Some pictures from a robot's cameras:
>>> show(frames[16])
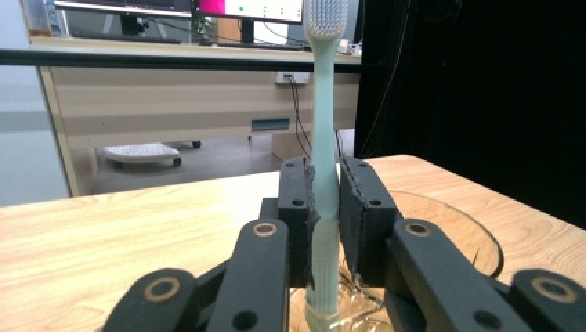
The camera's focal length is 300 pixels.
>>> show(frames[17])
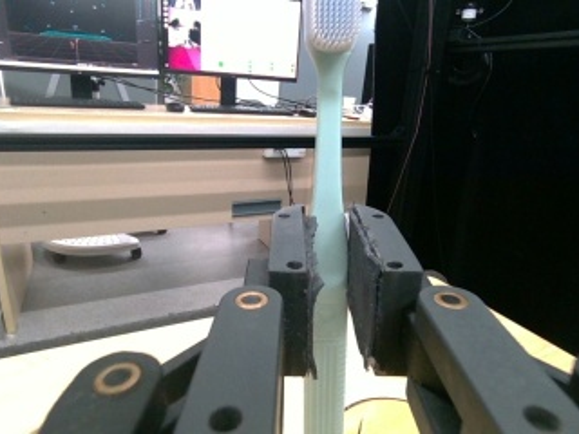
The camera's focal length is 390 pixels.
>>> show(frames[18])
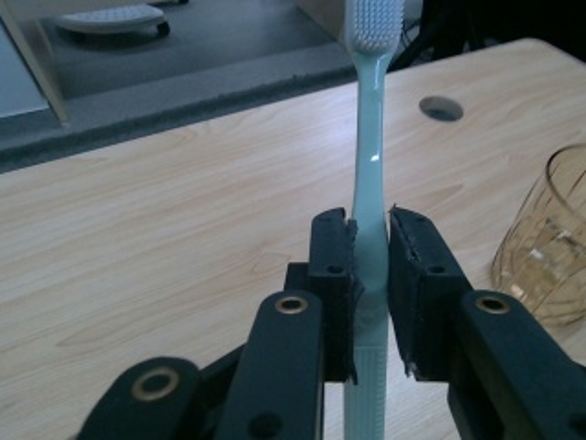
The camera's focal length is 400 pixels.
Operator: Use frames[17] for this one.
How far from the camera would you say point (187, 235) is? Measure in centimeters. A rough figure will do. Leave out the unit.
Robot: 221
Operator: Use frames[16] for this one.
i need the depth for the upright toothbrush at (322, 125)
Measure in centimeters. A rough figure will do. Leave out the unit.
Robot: 10
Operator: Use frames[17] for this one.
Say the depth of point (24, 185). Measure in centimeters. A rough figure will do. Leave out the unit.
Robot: 122
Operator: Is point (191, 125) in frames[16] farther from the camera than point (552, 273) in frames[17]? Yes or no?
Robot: Yes
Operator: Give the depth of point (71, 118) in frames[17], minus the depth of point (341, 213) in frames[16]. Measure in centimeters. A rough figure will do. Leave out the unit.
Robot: 107
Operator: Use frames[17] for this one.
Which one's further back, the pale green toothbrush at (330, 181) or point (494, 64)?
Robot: point (494, 64)
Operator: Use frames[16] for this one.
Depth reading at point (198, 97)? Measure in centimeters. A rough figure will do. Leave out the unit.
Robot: 135
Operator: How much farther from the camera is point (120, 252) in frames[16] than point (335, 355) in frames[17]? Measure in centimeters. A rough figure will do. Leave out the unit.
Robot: 16
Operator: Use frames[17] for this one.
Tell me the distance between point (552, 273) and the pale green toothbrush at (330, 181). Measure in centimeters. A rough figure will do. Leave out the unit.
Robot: 130
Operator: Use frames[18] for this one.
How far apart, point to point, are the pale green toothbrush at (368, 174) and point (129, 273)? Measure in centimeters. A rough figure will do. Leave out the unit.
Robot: 24
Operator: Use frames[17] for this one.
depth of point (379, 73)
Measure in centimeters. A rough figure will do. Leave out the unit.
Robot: 136
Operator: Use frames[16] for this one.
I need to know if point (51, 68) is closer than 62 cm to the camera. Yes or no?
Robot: No
